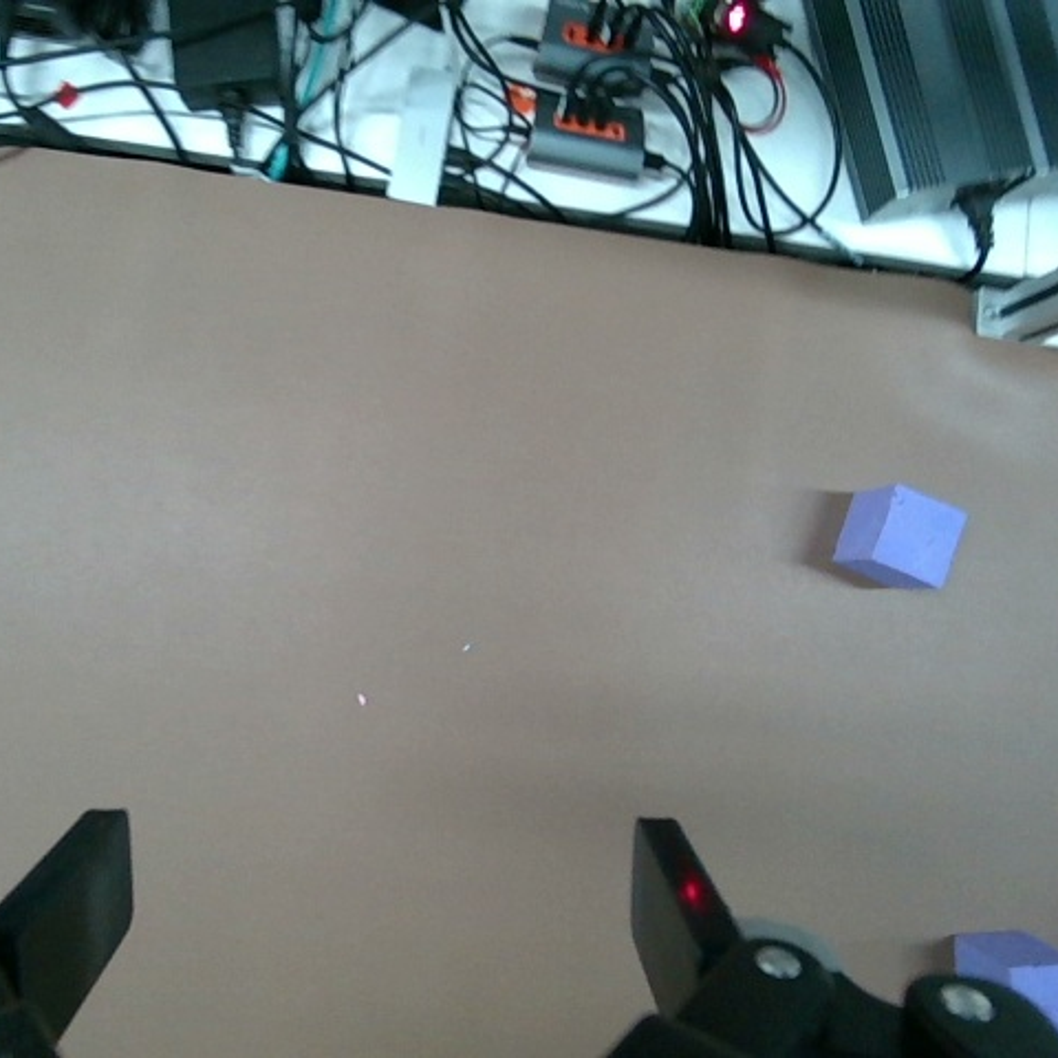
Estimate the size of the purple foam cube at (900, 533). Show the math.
Actual span ≈ 7.5 cm
Edge pixels: (884, 584), (914, 492)
Apparent span = √((914 − 884)² + (584 − 492)²) = 97 px
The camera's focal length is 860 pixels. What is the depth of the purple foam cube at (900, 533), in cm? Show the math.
Depth = focal length × actual span ÷ apparent span = 860 × 7.5 ÷ 97 = 66.5 cm
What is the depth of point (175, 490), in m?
0.66
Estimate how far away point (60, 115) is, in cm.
67.3
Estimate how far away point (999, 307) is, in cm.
71.3
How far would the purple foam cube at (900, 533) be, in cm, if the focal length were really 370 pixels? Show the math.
Depth = focal length × actual span ÷ apparent span = 370 × 7.5 ÷ 97 = 28.6 cm
